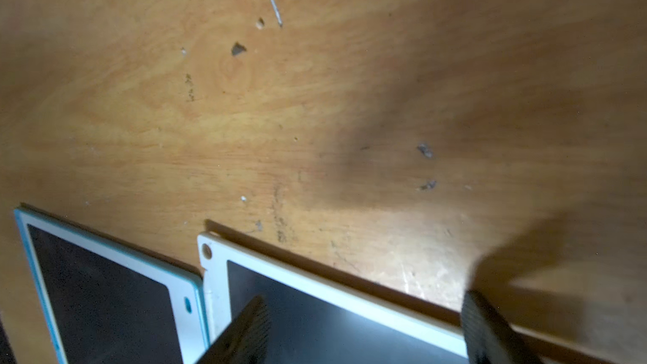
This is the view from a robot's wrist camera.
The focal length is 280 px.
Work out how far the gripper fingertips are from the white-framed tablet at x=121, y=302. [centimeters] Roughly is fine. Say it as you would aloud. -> Twenty-two centimetres
